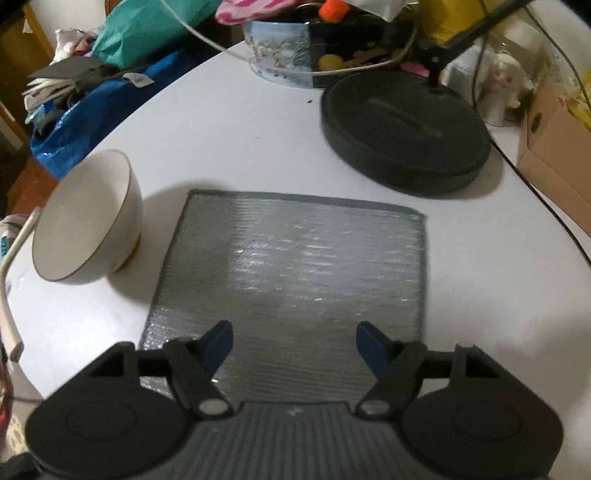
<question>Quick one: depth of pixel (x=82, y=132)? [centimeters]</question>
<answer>Roughly 34.1 cm from the viewpoint.</answer>
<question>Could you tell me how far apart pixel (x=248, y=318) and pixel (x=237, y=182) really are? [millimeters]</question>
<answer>Estimated: 116 mm.</answer>
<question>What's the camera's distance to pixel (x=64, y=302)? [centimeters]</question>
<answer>That's 19.0 cm.</answer>
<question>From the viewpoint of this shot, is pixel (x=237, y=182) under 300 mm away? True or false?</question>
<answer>true</answer>
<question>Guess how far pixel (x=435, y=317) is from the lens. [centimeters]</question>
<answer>About 16.9 cm from the camera.</answer>
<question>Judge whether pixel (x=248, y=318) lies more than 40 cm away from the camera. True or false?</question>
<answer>false</answer>
